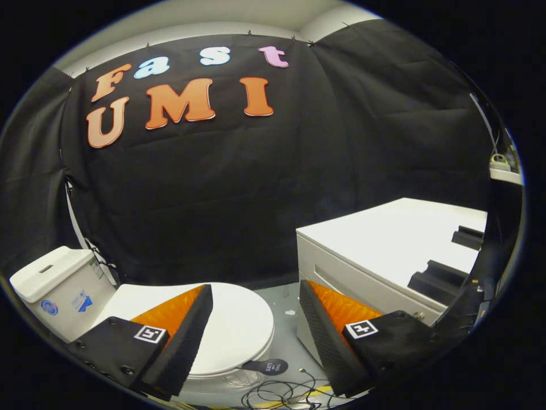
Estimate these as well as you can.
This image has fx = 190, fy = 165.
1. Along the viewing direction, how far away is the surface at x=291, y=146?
Roughly 106.4 cm from the viewpoint.
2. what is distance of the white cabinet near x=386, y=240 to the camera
33.5 cm from the camera.
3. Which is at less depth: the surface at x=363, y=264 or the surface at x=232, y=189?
the surface at x=363, y=264
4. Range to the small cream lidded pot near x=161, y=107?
I can't find the small cream lidded pot in this picture.
